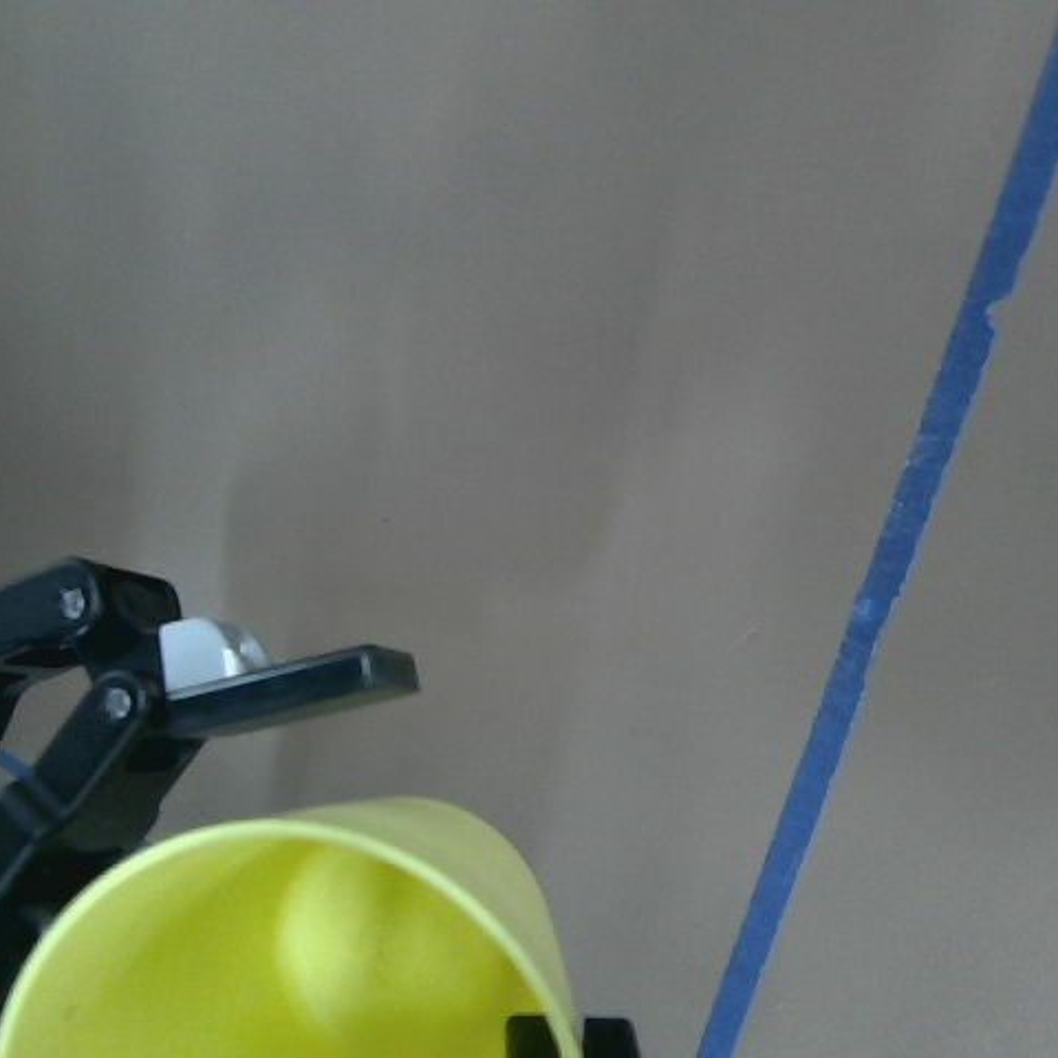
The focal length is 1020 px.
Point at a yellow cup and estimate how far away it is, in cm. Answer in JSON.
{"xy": [366, 926], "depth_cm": 20.7}
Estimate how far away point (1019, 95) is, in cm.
23.2
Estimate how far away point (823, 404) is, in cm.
26.6
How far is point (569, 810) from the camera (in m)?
0.33
